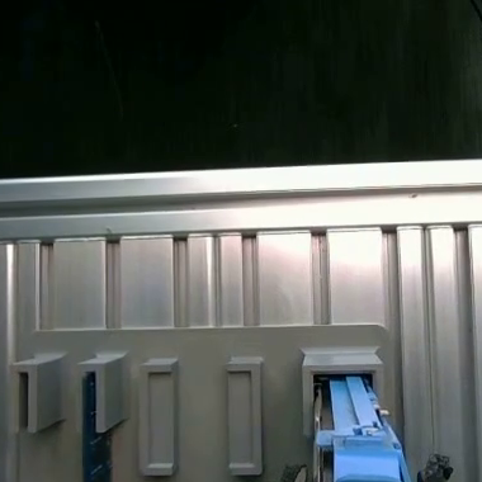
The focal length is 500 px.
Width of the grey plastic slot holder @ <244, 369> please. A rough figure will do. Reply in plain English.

18 mm, roughly.

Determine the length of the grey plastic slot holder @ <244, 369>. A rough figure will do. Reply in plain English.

I'd say 61 mm.

